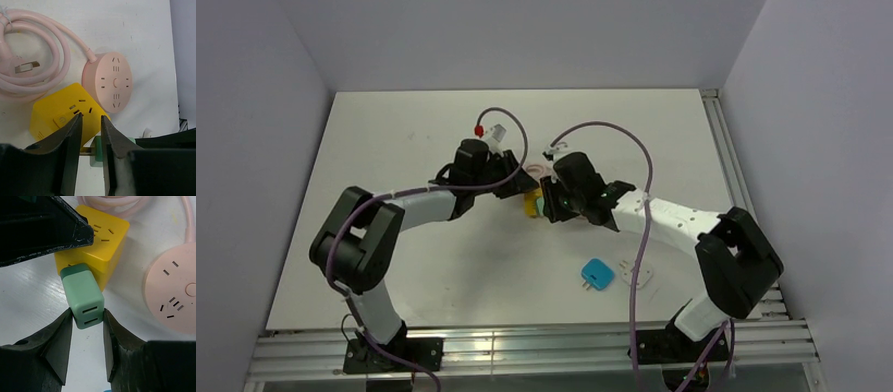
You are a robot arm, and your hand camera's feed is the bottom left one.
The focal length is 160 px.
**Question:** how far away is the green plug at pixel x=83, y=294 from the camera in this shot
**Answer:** Maybe 12.8 centimetres.

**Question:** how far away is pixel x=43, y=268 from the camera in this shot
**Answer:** Maybe 23.1 centimetres.

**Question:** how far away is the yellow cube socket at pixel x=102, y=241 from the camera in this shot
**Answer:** Maybe 14.3 centimetres.

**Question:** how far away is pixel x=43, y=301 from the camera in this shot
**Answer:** Maybe 23.8 centimetres.

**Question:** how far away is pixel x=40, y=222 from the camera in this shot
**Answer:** Maybe 10.0 centimetres.

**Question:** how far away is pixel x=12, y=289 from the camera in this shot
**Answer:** Maybe 24.4 centimetres.

